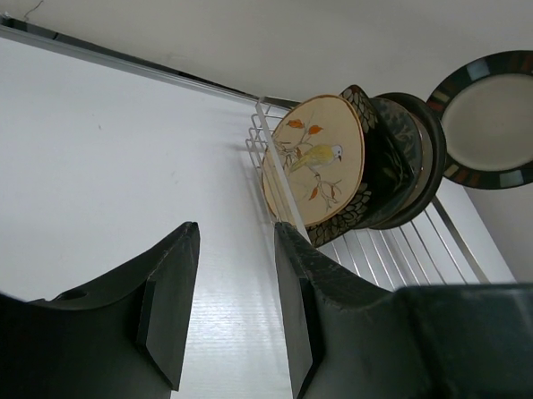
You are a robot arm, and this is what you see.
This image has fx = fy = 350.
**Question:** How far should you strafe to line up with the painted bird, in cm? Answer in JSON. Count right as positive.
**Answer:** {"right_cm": 11.1}

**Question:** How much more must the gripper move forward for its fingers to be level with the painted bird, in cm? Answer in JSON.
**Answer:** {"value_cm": 27.6}

